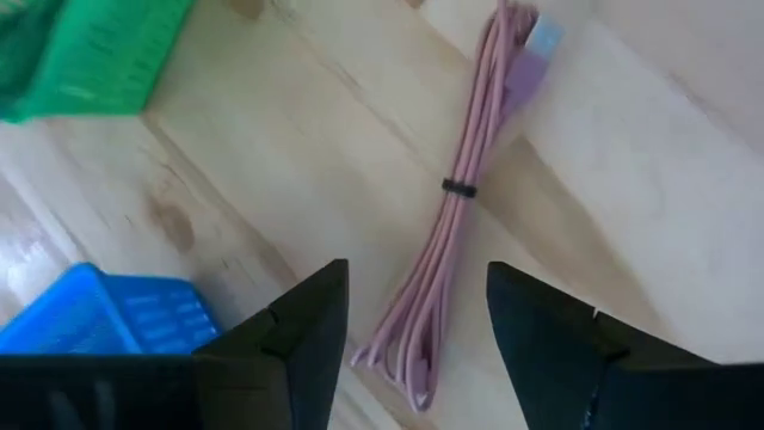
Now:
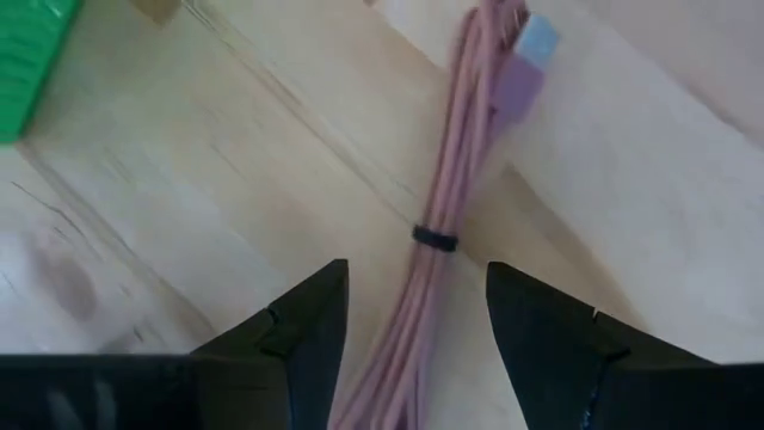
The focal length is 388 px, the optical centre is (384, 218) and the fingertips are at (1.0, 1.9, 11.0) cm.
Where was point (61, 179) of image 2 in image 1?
[173, 144]
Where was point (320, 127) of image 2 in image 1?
[376, 107]
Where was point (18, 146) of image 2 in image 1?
[141, 116]
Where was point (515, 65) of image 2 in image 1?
[525, 55]
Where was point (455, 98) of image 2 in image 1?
[478, 81]
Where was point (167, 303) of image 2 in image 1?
[250, 242]
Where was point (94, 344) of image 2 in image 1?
[192, 270]
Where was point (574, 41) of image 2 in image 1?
[577, 37]
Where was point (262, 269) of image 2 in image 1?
[324, 217]
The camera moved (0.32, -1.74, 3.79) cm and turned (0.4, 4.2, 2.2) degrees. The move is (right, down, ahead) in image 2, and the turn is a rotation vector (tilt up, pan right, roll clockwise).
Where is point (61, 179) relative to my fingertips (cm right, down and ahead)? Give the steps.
Same point in image 1: (173, 144)
Lens distortion: small
Corrected for the turn = (173, 144) rotated by (-0.4, -4.2, -2.2) degrees = (132, 153)
Shift in x = 132 - 61 = 71 px
Pixels from centre = 132 - 384 = -252 px
Depth = (focal length * move right - pixels from centre * move ahead) / shift = (388 * 0.32 - (-252) * 3.79) / 71 = (124.16 - (-955.08)) / 71 = 1079.24 / 71 = 15.2 cm
Right of the camera ≈ -12.9 cm
Down from the camera ≈ -1.6 cm
From the fingertips = (right, down, depth) - fingertips = (-12.9, -1.6, 15.2) - (1.0, 1.9, 11.0) = (-13.9, -3.5, 4.2) cm
Between the fingers? no
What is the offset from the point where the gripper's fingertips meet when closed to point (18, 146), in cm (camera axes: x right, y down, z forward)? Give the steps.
Same point in image 1: (141, 116)
Lens distortion: small
Corrected for the turn = (141, 116) rotated by (-0.4, -4.2, -2.2) degrees = (96, 124)
Shift in x = 96 - 18 = 78 px
Pixels from centre = 96 - 384 = -288 px
Depth = (focal length * move right - pixels from centre * move ahead) / shift = (388 * 0.32 - (-288) * 3.79) / 78 = (124.16 - (-1091.52)) / 78 = 1215.68 / 78 = 15.6 cm
Right of the camera ≈ -14.9 cm
Down from the camera ≈ -2.9 cm
From the fingertips = (right, down, depth) - fingertips = (-14.9, -2.9, 15.6) - (1.0, 1.9, 11.0) = (-15.9, -4.8, 4.6) cm
Between the fingers? no
